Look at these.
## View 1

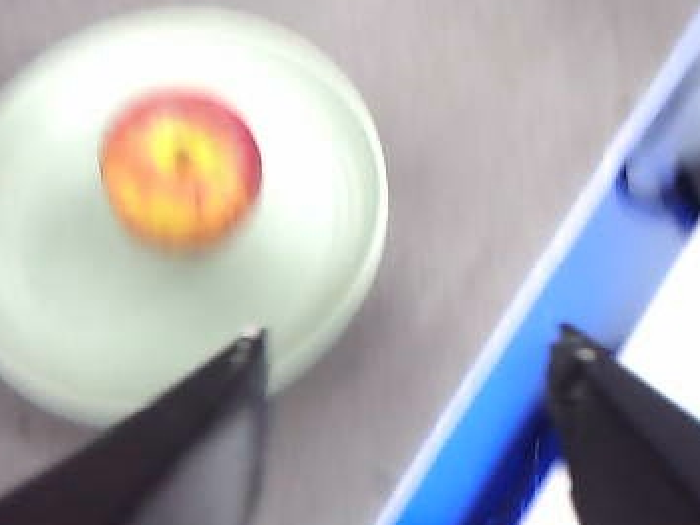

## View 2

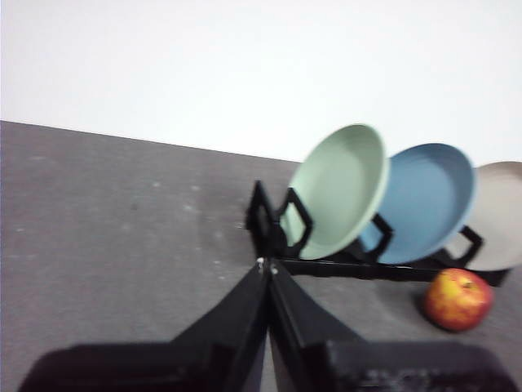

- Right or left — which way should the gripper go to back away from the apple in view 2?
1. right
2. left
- 2. left
